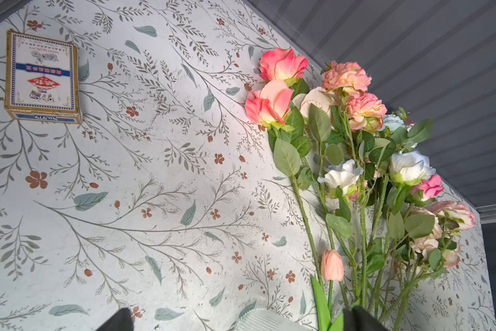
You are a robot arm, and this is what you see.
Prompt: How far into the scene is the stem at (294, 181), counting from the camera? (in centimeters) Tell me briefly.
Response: 35.7 cm, roughly.

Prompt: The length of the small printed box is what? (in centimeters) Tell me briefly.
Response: Looks like 9.2 cm.

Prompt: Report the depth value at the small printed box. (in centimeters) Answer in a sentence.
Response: The depth is 23.7 cm.

